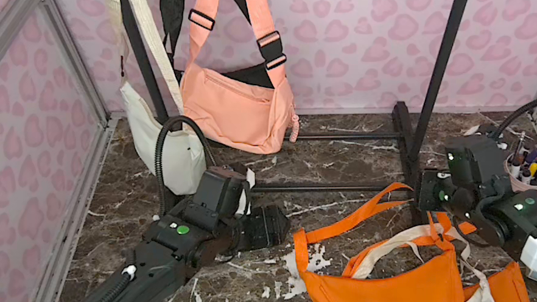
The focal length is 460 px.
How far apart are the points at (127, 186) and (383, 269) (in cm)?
62.1
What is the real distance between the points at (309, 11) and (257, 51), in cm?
30.3
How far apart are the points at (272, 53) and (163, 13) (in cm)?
19.8
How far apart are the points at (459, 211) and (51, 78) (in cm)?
92.0
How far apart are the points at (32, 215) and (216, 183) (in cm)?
57.2
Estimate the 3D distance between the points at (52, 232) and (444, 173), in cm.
87.4
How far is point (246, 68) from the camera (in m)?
1.00
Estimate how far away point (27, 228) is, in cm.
96.4
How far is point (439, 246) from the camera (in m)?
0.94
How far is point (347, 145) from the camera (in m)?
1.16
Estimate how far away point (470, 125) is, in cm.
120.4
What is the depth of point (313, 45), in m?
1.11
